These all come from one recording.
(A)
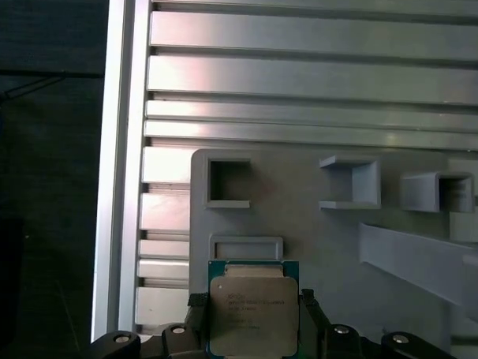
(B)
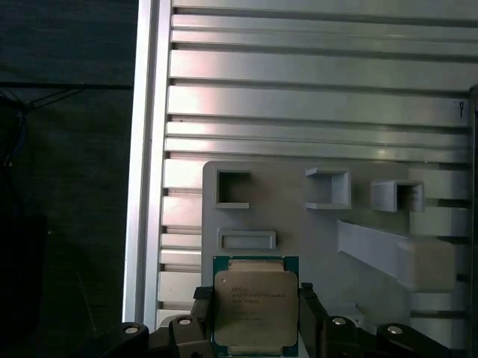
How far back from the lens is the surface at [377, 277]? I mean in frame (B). 30.8 centimetres
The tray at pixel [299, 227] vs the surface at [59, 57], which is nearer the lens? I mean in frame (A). The tray at pixel [299, 227]
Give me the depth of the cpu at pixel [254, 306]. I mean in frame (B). 15.0 centimetres
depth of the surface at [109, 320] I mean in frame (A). 26.1 centimetres
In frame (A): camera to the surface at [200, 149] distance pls 26.3 centimetres
